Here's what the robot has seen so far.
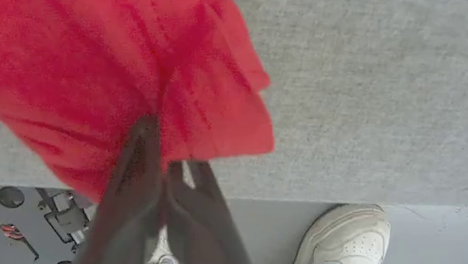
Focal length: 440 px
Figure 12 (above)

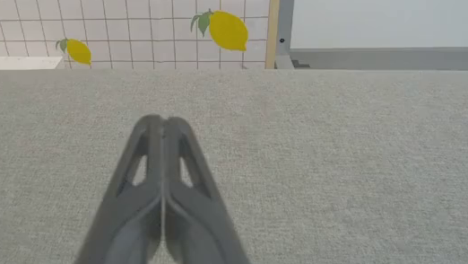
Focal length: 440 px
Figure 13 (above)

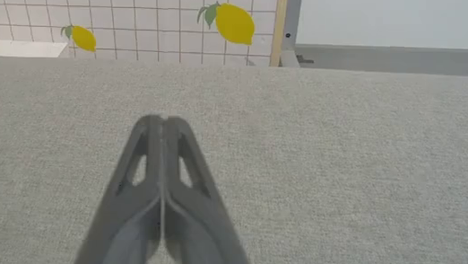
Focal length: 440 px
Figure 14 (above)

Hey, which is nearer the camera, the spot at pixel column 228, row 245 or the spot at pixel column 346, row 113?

The spot at pixel column 228, row 245

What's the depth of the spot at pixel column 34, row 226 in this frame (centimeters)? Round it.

25 centimeters

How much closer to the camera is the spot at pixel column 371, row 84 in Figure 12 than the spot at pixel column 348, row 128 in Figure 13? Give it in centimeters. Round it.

22 centimeters

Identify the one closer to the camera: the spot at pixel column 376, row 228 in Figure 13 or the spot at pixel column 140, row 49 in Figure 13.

The spot at pixel column 376, row 228 in Figure 13

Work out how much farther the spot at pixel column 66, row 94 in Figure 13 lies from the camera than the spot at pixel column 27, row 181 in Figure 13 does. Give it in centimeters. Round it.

10 centimeters

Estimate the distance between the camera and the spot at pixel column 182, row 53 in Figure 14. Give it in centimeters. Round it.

98 centimeters

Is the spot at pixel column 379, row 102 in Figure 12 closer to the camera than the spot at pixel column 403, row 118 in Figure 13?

Yep

